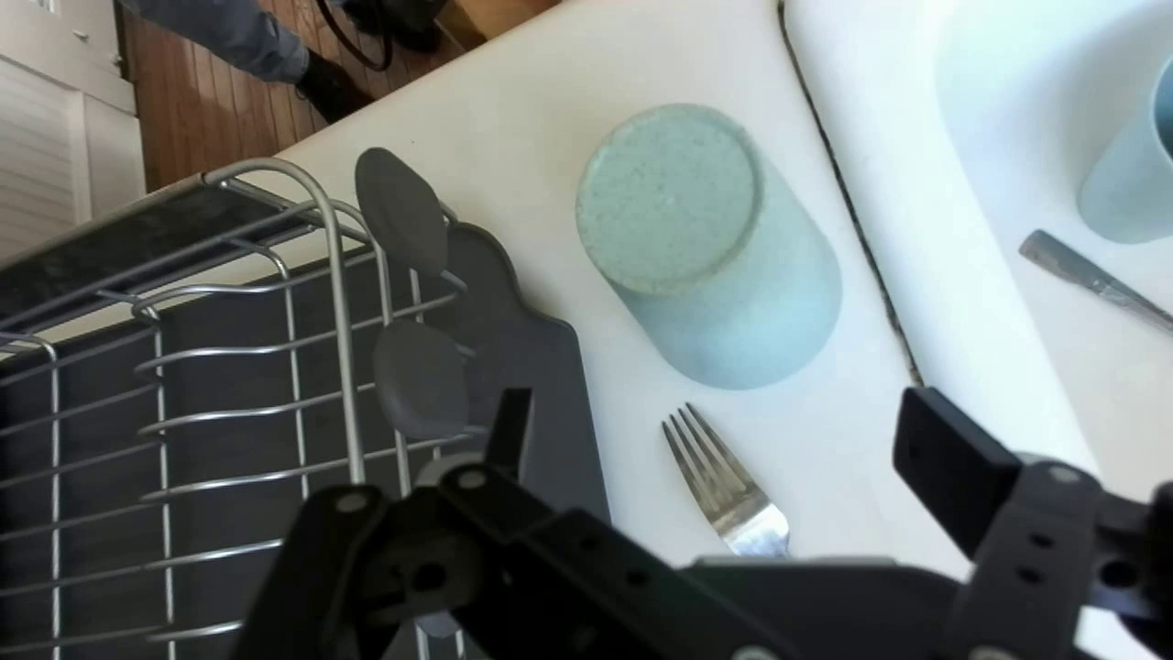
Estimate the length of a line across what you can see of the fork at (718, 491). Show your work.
Actual span ≈ 2.7 cm
Edge pixels: (699, 508), (746, 470)
Span in the image = √((746 − 699)² + (508 − 470)²) = 60 px
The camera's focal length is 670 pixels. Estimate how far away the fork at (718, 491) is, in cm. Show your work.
Distance from the camera = focal length × actual span ÷ span in the image = 670 × 2.7 ÷ 60 = 30.2 cm
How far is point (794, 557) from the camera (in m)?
0.28
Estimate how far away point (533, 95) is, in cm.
35.5
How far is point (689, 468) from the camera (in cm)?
30.1
